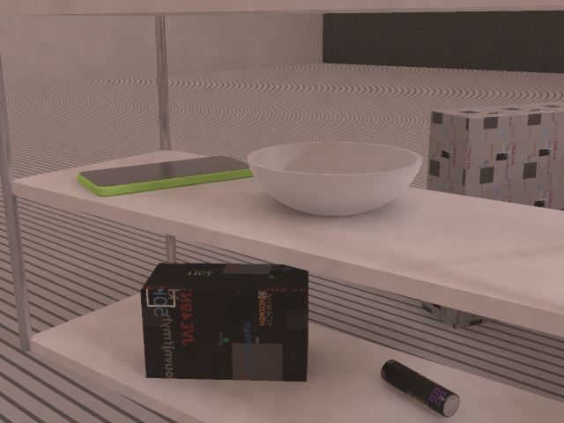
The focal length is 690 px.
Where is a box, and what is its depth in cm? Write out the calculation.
Pixel: (226, 322)
Opposite edges: (141, 320), (308, 323)
Span in the image = sqrt((308 - 141)^2 + (323 - 320)^2) = 167 px
Real span ≈ 13.1 cm
Depth = focal length * real span / span in the image = 690 * 13.1 / 167 = 54.1 cm
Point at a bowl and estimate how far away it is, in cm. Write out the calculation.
Pixel: (334, 187)
Opposite edges: (256, 178), (413, 178)
Span in the image = 413 - 256 = 157 px
Real span ≈ 10.7 cm
Depth = focal length * real span / span in the image = 690 * 10.7 / 157 = 47.0 cm
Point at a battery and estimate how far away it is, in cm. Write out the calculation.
Pixel: (420, 388)
Opposite edges: (383, 366), (456, 409)
Span in the image = sqrt((456 - 383)^2 + (409 - 366)^2) = 85 px
Real span ≈ 6.6 cm
Depth = focal length * real span / span in the image = 690 * 6.6 / 85 = 53.6 cm
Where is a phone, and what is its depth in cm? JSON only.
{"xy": [163, 175], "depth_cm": 56.6}
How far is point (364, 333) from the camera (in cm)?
65.8
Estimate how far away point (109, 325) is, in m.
0.653
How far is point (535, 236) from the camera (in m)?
0.429
